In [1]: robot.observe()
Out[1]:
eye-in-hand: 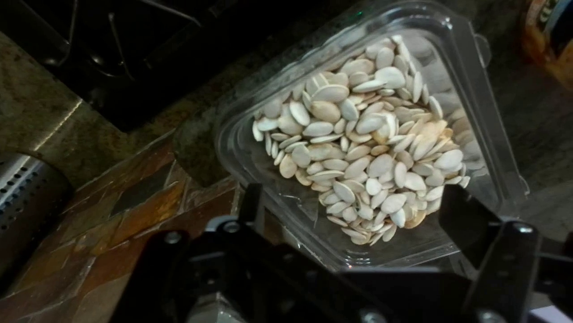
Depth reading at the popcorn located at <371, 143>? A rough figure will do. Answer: 209 millimeters
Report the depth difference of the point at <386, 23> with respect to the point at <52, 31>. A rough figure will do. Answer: -207 millimeters
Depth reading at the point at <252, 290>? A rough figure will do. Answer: 97 millimeters
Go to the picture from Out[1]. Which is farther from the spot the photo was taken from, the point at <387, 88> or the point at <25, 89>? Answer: the point at <25, 89>
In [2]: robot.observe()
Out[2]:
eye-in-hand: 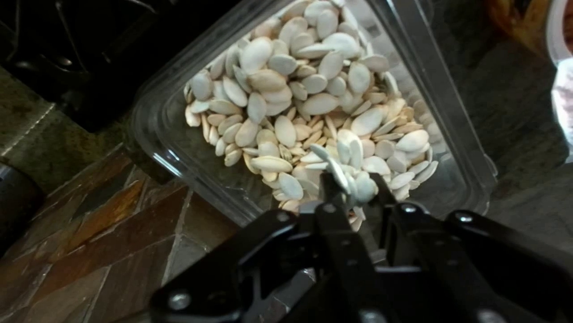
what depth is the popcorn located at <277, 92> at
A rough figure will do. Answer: 173 millimeters
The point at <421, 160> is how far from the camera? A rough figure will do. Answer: 213 millimeters
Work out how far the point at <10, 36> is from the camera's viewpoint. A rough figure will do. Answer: 328 millimeters
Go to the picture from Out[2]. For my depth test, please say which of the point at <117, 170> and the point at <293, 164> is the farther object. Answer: the point at <117, 170>
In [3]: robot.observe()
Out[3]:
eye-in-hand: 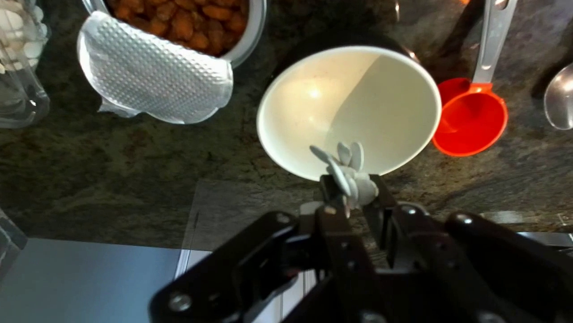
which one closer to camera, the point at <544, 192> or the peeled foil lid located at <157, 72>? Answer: the peeled foil lid located at <157, 72>
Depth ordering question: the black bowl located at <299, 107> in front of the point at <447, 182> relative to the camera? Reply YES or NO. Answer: YES
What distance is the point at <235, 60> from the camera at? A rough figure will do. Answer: 178 millimeters
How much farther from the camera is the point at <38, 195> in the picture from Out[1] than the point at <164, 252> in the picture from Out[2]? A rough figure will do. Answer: 292 millimeters
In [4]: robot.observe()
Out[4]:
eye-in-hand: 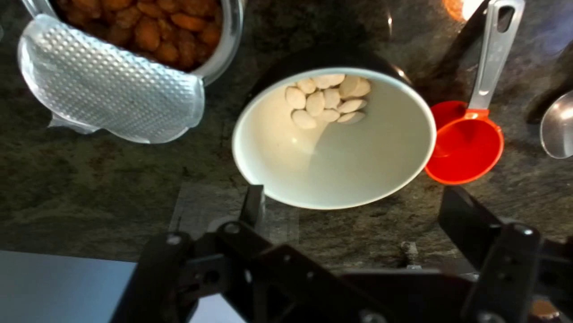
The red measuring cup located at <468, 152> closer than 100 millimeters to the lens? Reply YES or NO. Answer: NO
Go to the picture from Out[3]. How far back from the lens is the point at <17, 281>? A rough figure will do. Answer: 472 millimeters
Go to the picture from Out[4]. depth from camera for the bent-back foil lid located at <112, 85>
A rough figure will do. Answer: 150 millimeters
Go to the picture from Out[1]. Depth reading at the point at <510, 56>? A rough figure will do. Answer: 216 millimeters
